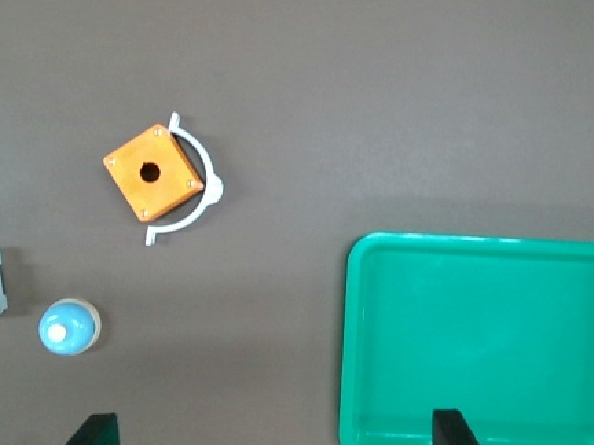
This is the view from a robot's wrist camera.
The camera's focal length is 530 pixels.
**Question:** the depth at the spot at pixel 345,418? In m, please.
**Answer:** It's roughly 0.590 m from the lens.

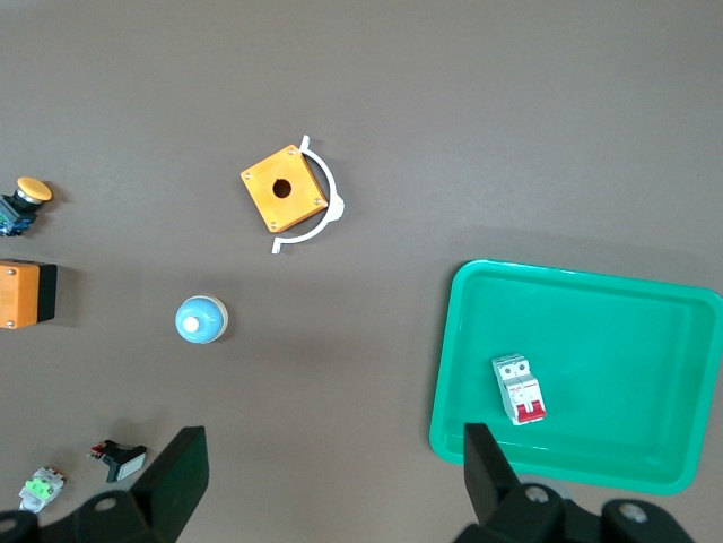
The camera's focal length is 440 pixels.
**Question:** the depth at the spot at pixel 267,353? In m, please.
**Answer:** It's roughly 0.583 m from the lens.

